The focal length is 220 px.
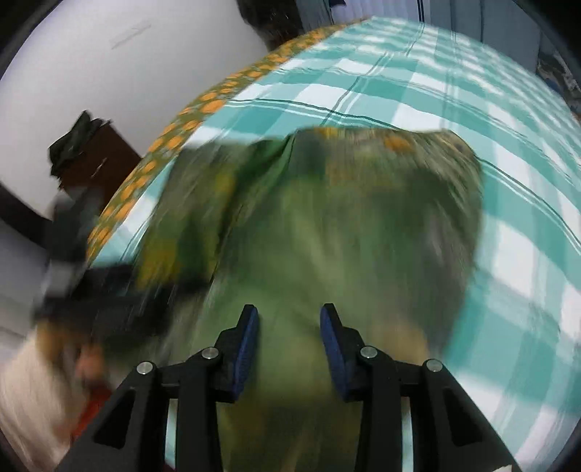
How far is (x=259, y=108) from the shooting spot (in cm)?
31.6

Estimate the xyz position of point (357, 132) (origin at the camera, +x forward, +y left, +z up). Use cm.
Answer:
(20.1, -7.2, 12.4)

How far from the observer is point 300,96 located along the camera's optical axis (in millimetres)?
307

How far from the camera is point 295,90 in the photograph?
32.0 centimetres

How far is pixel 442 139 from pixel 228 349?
0.273 m

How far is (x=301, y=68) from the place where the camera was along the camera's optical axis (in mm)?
367

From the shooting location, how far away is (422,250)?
0.139 m

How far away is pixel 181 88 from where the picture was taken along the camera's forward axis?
131.6 centimetres

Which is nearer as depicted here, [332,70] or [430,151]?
[430,151]

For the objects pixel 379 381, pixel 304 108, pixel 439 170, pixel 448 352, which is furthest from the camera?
pixel 304 108

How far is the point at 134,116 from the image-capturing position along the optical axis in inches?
44.16

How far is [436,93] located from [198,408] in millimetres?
480

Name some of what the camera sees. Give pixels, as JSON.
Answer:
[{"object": "dark wooden cabinet", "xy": [97, 163]}]

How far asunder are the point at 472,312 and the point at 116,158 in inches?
58.32

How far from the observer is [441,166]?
0.545ft

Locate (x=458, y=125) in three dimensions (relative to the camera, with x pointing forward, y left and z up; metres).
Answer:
(0.215, -0.247, 0.183)

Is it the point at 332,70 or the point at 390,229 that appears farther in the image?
the point at 332,70

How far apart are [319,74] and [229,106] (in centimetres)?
18.7
